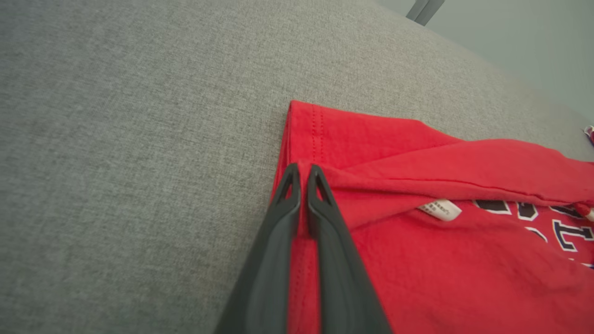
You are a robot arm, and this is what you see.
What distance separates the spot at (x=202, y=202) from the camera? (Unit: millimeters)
105
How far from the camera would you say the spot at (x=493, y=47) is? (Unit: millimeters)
639
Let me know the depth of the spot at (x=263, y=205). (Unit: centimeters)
11.4
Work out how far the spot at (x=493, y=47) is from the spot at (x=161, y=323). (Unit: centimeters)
92.7
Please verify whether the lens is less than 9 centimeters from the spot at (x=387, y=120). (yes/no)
No.
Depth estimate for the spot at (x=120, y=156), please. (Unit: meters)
0.102
